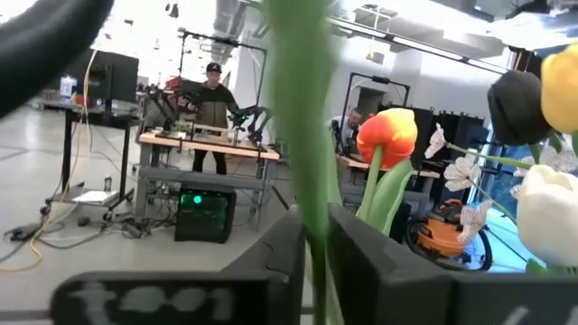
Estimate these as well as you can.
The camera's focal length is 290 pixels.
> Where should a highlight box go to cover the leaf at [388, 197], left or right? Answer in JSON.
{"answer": "right"}
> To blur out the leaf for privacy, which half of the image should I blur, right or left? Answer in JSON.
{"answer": "right"}
